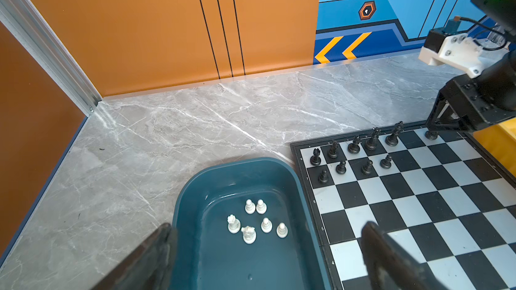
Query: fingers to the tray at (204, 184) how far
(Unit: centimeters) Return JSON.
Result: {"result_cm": 23.3}
